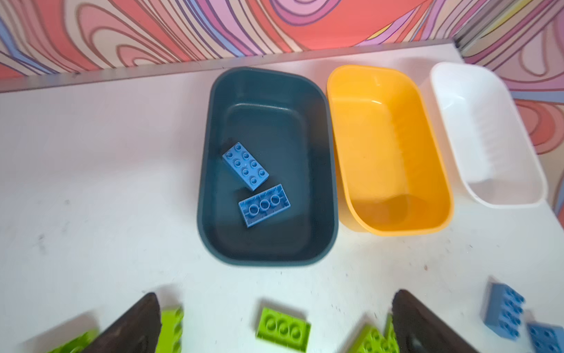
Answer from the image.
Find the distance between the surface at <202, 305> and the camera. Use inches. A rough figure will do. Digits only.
11

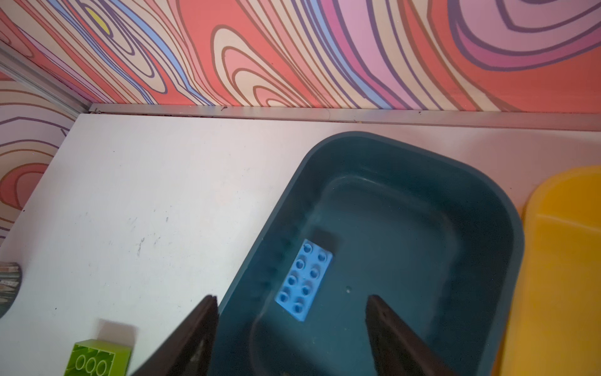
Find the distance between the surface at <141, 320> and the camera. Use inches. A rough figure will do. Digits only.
10

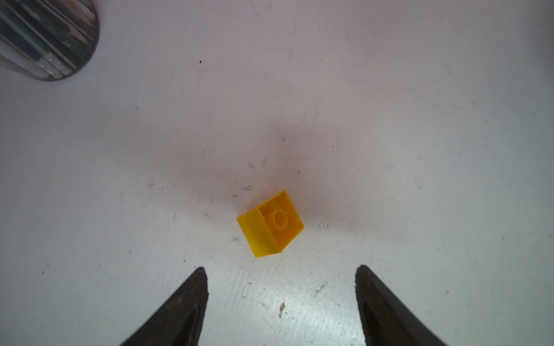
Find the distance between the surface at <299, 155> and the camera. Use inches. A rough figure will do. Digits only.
6

